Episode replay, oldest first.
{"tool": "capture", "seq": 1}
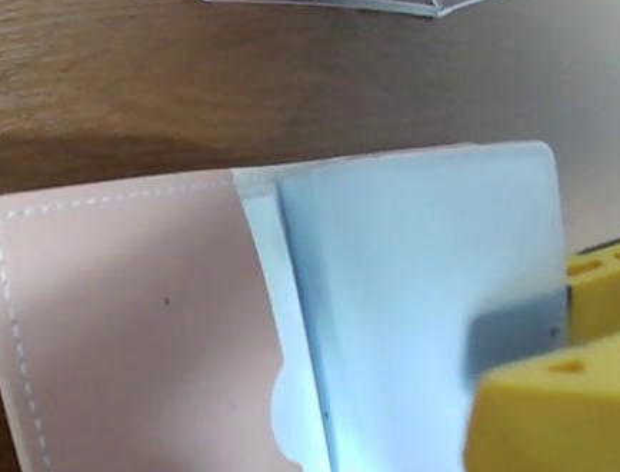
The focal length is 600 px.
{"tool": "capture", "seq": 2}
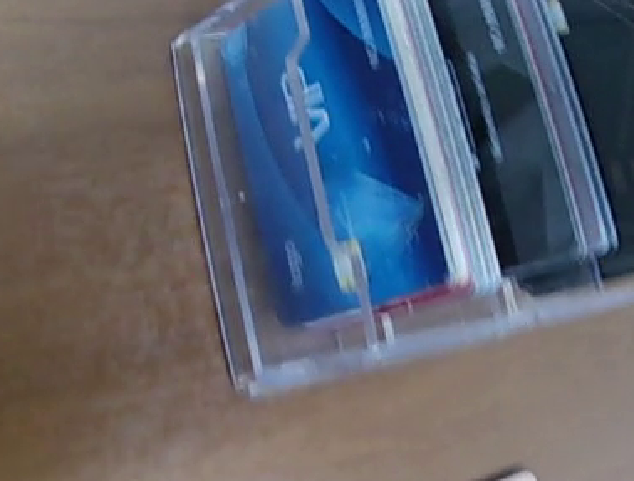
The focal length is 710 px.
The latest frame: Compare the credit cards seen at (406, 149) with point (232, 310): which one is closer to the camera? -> credit cards seen at (406, 149)
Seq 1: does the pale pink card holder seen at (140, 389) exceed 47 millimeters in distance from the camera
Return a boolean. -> True
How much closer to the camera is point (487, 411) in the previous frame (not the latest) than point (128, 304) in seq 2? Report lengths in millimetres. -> 101
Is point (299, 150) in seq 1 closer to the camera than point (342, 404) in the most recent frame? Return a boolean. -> True
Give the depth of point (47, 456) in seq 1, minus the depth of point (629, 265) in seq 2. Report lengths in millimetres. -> -100
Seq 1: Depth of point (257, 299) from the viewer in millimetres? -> 115
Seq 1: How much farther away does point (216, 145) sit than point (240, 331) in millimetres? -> 23
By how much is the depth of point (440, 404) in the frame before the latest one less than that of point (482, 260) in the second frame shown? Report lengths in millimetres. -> 48
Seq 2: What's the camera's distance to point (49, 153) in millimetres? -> 177
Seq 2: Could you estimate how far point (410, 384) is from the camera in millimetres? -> 208
